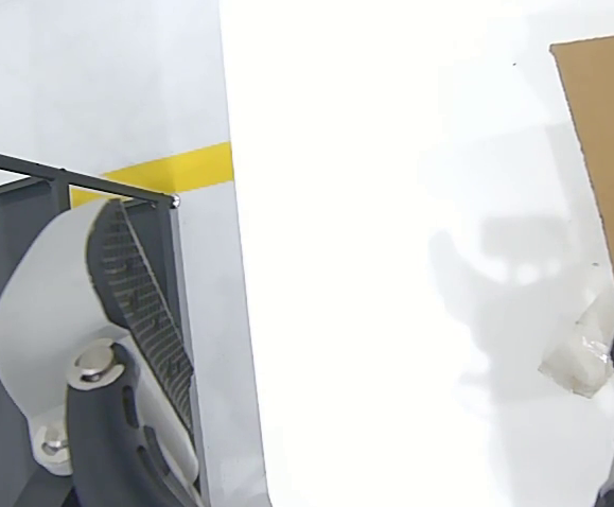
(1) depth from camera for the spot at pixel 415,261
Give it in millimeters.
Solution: 455 mm, roughly.
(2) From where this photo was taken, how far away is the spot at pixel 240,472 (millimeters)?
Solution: Roughly 1167 mm.
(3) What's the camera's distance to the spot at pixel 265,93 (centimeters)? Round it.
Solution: The spot at pixel 265,93 sits about 52 cm away.
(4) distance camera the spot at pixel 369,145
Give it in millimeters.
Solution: The spot at pixel 369,145 sits about 476 mm away.
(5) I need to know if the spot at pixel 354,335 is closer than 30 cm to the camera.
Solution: No.
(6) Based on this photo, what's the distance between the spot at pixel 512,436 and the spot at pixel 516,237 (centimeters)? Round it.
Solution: Roughly 17 cm.
